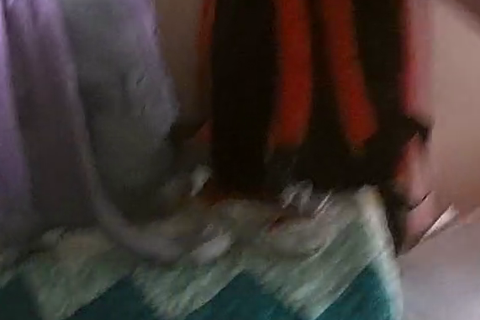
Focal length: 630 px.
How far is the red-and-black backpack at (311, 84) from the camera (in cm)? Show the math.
Real size ≈ 25.9 cm
Endpoints: (205, 99), (410, 71)
Size in the image = √((410 − 205)² + (99 − 71)²) = 207 px
Distance = focal length × real size / size in the image = 630 × 25.9 / 207 = 78.8 cm
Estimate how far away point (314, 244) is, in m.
0.72
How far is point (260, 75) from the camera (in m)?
0.75
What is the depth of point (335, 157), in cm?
75.9
